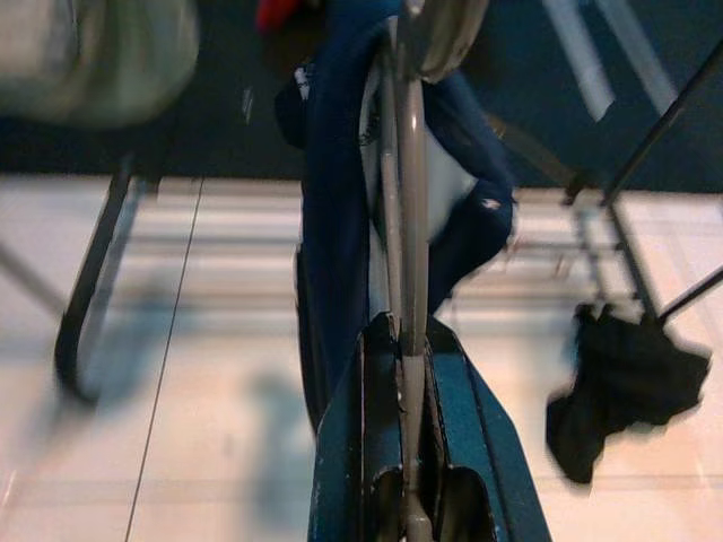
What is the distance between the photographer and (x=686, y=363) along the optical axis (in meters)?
0.742

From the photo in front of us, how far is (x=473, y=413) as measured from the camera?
7.2cm

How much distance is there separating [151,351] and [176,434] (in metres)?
0.157

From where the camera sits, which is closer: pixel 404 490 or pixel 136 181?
pixel 404 490

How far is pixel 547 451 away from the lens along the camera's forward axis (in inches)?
31.70

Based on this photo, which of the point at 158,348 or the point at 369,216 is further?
the point at 158,348

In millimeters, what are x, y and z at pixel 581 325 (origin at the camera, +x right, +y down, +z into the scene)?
(415, 111, 856)

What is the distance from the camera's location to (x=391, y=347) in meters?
0.083

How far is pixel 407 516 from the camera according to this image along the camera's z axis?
0.073m

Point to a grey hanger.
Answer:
[403,171]

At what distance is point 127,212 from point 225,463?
0.553 m

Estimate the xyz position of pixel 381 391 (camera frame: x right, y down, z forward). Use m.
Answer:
(0.003, 0.021, 0.076)

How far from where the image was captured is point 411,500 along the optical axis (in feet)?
0.238

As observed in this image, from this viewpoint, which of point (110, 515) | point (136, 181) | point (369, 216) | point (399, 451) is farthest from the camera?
point (136, 181)

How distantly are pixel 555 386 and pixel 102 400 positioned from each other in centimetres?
82.1

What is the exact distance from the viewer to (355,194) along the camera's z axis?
0.144m

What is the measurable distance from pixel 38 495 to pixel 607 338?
974 millimetres

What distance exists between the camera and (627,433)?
838 millimetres
